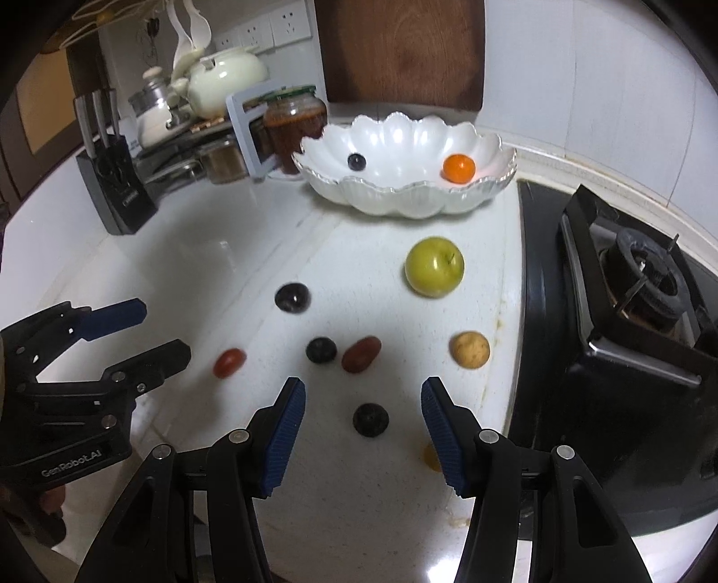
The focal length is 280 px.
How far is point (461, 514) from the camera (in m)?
0.126
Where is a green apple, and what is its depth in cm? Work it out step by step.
Position in the image: (435, 262)
Opposite edges: (409, 284), (458, 250)
Span in the image = √((458 − 409)² + (284 − 250)²) = 60 px
Physical span ≈ 4.7 cm
Depth = focal length × physical span / span in the image = 280 × 4.7 / 60 = 21.9 cm
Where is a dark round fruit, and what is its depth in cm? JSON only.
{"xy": [370, 419], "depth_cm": 16.2}
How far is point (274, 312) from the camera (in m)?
0.239
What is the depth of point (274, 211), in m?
0.348
